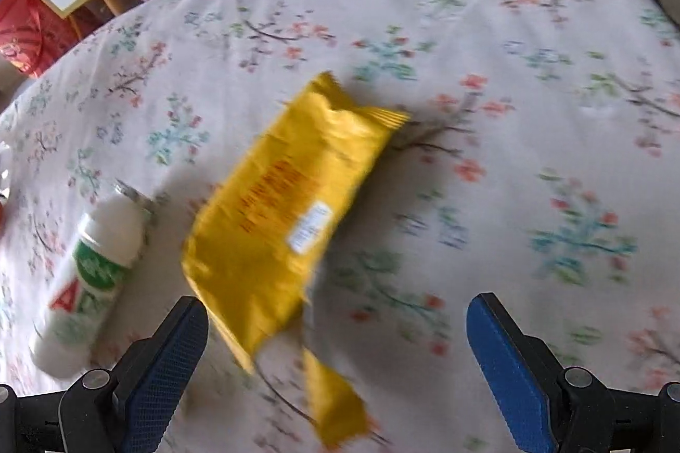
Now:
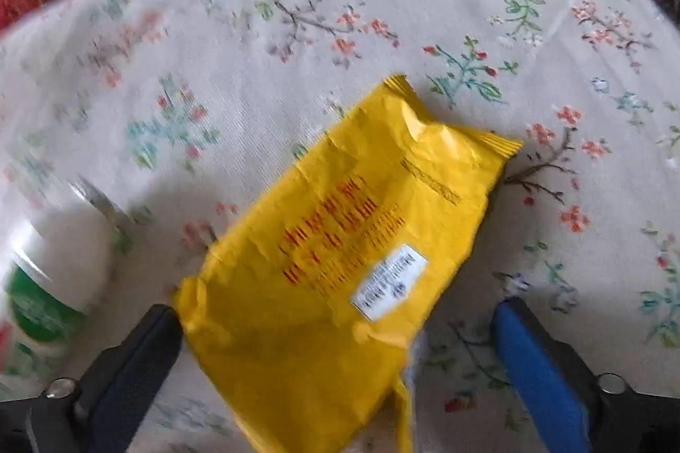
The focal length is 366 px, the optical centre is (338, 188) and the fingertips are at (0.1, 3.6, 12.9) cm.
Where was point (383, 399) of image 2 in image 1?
[295, 304]
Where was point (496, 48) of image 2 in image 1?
[415, 30]
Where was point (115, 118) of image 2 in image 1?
[139, 131]
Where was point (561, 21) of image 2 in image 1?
out of view
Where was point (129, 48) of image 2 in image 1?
[144, 74]
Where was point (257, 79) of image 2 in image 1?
[233, 88]
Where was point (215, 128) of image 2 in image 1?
[206, 130]
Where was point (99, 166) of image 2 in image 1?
[131, 167]
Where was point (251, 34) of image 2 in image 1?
[228, 51]
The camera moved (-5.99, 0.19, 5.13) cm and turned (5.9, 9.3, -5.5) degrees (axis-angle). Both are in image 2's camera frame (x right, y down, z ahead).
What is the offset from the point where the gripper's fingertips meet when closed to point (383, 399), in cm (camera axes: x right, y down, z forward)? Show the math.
Same point in image 1: (295, 304)
Lens distortion: large, but it mostly cancels out here
Without the rotation = (295, 304) rotated by (-5.9, -9.3, 5.5) degrees = (216, 344)
Parallax in x = 216 - 383 = -167 px
Pixels from centre = 216 - 338 = -122 px
Depth = (focal length · move right - pixels from centre · move ahead) / parallax = (366 · (-5.99) - (-122) · 5.13) / (-167) = (-2192.34 - (-625.86)) / (-167) = -1566.48 / (-167) = 9.4 cm
Right of the camera ≈ 1.3 cm
Down from the camera ≈ 6.1 cm
From the fingertips = (right, down, depth) - fingertips = (1.3, 6.1, 9.4) - (0.1, 3.6, 12.9) = (1.2, 2.5, -3.5) cm
Is that point where the fingertips would close? maybe
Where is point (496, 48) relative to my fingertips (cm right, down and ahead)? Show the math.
Same point in image 1: (415, 30)
Lens distortion: too large to triangulate
Depth by eye ≈ 16.4 cm
Right of the camera ≈ 8.0 cm
Down from the camera ≈ -7.2 cm
From the fingertips = (right, down, depth) - fingertips = (8.0, -7.2, 16.4) - (0.1, 3.6, 12.9) = (7.9, -10.8, 3.5) cm
Is that point where the fingertips would close? no
